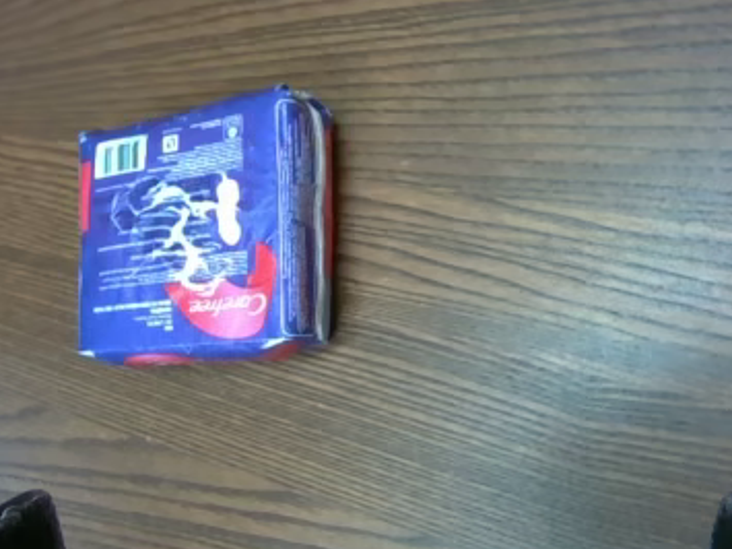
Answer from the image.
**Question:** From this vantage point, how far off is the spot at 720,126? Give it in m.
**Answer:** 0.284 m

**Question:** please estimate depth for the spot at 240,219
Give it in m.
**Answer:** 0.301 m

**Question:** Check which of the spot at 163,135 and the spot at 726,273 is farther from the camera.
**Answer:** The spot at 163,135

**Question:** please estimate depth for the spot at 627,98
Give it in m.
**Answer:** 0.301 m

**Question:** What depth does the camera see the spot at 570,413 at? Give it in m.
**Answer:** 0.294 m

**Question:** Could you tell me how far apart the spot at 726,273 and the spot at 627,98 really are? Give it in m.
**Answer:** 0.089 m

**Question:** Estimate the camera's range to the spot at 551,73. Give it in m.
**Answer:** 0.316 m

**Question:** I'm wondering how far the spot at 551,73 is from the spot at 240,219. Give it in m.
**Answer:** 0.161 m

